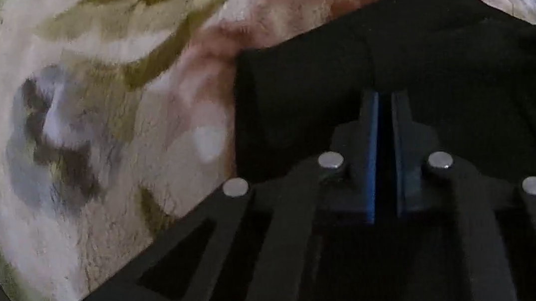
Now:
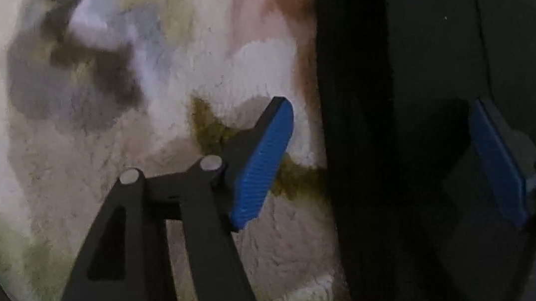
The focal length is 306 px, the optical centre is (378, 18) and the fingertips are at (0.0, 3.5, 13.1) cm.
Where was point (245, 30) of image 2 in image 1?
[179, 121]
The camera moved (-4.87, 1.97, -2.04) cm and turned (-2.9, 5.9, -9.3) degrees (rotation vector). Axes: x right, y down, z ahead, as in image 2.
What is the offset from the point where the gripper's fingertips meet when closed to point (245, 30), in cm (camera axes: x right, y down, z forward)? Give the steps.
Match in image 1: (179, 121)
Lens distortion: too large to triangulate
Depth by eye ~ 11.9 cm
Right of the camera ~ -5.6 cm
Down from the camera ~ 0.5 cm
From the fingertips = (right, down, depth) - fingertips = (-5.6, 0.5, 11.9) - (0.0, 3.5, 13.1) = (-5.6, -3.0, -1.2) cm
If I closed now, would that point be between the fingertips? no
